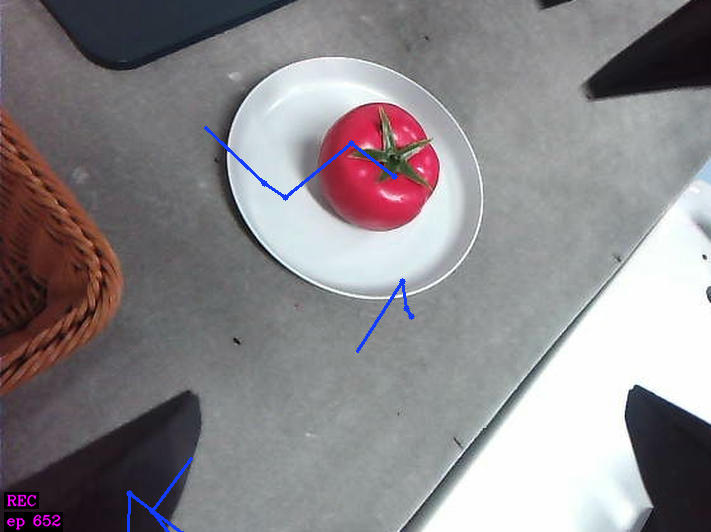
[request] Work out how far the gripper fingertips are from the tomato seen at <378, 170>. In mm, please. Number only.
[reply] 260
